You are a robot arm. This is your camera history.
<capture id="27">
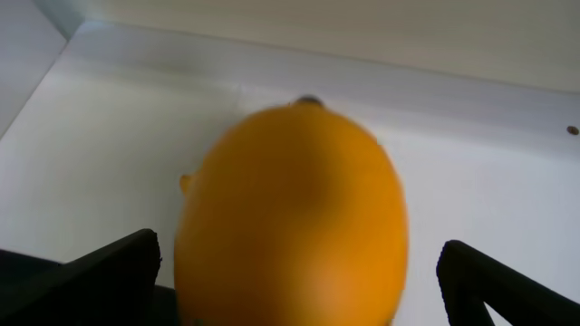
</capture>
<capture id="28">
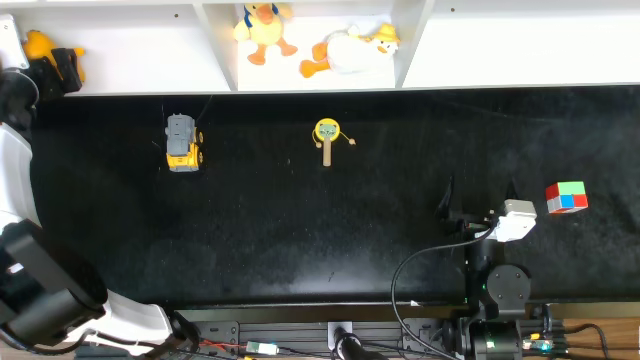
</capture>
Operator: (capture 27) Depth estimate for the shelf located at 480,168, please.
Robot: 19.8 centimeters
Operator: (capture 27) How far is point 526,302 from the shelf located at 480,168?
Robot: 15.8 centimeters
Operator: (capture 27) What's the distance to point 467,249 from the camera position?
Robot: 8.8 centimeters
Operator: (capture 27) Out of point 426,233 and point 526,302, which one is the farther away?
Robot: point 426,233
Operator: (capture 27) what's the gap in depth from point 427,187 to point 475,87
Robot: 3.4 centimeters
